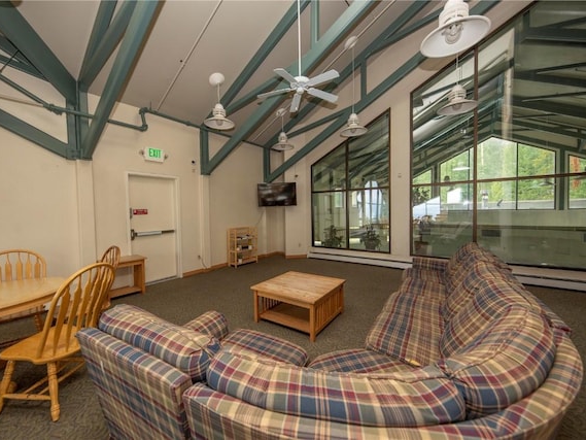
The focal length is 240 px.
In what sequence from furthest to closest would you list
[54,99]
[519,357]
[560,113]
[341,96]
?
[341,96], [560,113], [54,99], [519,357]

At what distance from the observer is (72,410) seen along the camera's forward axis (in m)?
1.67

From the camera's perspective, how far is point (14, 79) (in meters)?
2.95

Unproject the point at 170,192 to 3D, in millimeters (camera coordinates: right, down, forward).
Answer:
(-2400, -544, 4702)

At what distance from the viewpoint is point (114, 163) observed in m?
3.87

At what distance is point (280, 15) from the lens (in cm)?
344

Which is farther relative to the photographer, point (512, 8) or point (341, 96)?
point (341, 96)

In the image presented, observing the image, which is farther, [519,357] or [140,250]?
[140,250]

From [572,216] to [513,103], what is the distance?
2073mm

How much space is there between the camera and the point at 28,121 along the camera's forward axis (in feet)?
10.1

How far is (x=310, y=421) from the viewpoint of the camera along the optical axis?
676mm

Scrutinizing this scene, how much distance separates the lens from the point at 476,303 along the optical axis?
1.56 metres

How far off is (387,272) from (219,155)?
4227 millimetres

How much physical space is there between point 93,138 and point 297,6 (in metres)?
3.35

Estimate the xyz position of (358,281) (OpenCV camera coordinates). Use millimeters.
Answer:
(1191, 1121, 4413)

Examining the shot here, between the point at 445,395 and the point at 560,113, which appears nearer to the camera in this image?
the point at 445,395

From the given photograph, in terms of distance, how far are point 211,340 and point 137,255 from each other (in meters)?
3.93

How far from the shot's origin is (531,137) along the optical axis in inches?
160

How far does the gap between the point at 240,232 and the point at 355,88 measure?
14.3 feet

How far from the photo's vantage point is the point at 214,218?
18.3ft

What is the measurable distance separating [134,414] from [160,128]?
4.57 m

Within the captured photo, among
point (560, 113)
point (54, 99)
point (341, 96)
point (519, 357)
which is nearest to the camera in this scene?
point (519, 357)

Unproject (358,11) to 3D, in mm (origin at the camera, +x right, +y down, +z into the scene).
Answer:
(740, -2347, 2741)
